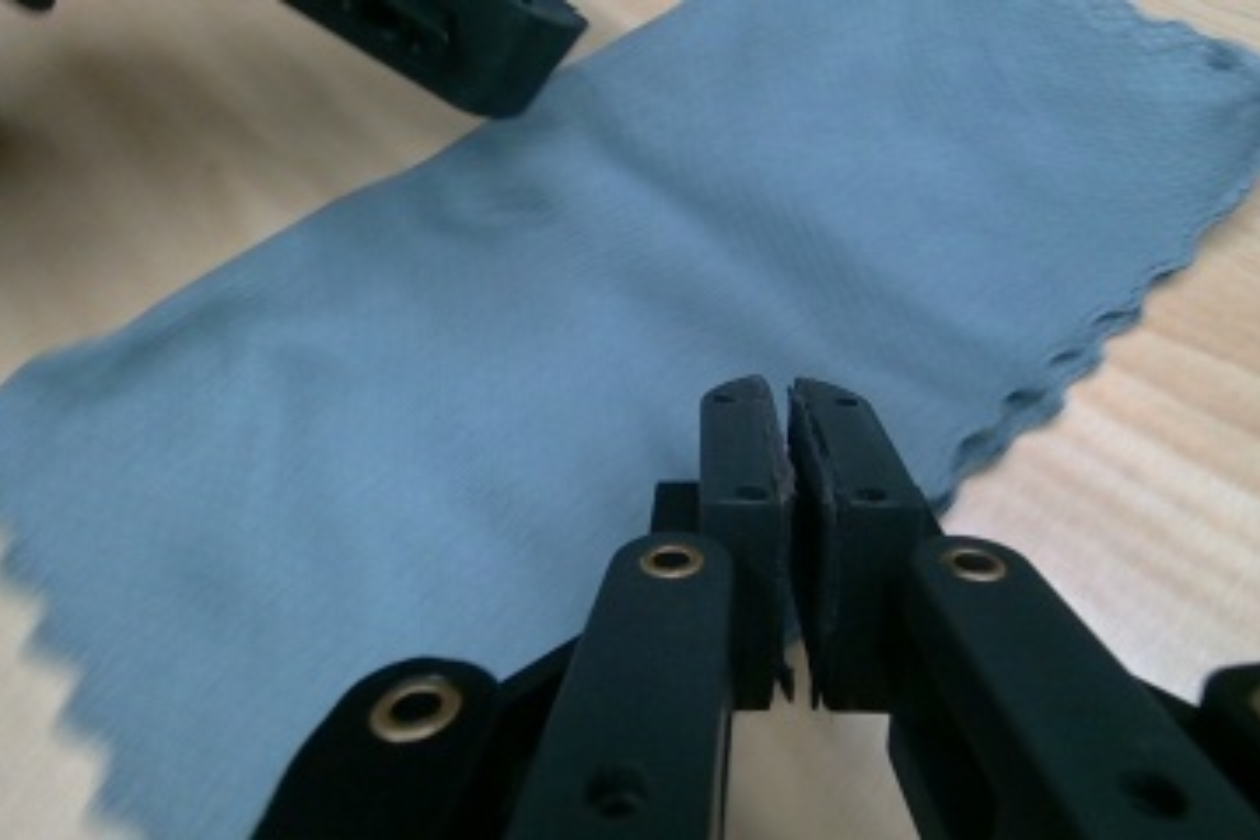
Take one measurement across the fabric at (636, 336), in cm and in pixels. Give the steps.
True size ≈ 25.7 cm
Edges: (47, 616), (1242, 49)
Size in pixels = √((1242 − 47)² + (616 − 49)²) = 1323 px
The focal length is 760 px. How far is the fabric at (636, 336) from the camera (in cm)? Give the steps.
Depth = focal length × true size / size in pixels = 760 × 25.7 / 1323 = 14.8 cm
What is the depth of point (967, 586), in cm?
6.5
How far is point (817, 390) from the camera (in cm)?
9.5
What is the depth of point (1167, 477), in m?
0.121
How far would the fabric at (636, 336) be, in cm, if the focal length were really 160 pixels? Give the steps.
Depth = focal length × true size / size in pixels = 160 × 25.7 / 1323 = 3.1 cm
